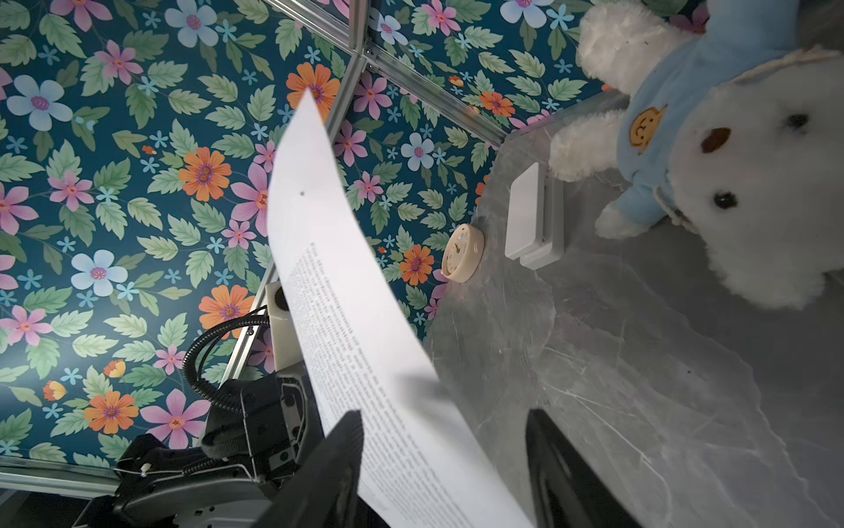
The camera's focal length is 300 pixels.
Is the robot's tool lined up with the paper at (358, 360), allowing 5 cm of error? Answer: Yes
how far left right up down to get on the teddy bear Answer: Right: 17.5 cm, up: 6.5 cm
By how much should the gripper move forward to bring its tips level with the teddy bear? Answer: 13.1 cm
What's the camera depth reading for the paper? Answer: 12.2 cm
